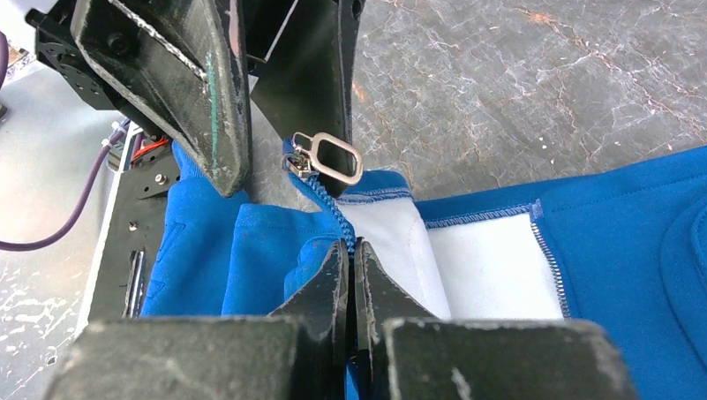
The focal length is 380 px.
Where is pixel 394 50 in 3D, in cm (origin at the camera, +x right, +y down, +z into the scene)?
(4.0, -14.5, 37.3)

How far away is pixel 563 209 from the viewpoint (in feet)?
0.79

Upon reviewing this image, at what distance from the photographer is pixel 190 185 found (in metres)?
0.31

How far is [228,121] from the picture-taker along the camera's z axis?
113 mm

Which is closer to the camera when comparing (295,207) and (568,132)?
(568,132)

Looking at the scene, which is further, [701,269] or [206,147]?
[701,269]

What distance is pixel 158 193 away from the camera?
0.38 m

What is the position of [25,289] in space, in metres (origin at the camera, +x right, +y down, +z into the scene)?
(-0.341, 0.093, 0.395)

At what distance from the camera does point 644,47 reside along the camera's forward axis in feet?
0.92

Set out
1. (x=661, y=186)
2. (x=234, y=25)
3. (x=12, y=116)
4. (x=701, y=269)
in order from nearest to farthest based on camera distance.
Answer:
(x=234, y=25), (x=701, y=269), (x=661, y=186), (x=12, y=116)

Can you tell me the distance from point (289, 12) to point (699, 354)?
0.26m

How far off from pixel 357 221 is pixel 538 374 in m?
0.16

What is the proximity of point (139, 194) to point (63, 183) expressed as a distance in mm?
155

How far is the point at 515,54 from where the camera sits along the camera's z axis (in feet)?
1.05

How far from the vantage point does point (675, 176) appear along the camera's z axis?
0.22m

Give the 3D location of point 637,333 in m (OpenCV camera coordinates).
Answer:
(0.151, 0.071, 0.198)

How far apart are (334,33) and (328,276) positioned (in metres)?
0.10

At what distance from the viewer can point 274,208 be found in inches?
11.38

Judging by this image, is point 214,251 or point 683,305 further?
point 214,251

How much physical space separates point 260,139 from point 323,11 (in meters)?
0.24

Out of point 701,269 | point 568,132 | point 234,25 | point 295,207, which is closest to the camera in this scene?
point 234,25

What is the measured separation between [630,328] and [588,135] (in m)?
0.13

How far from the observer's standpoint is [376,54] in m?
0.38
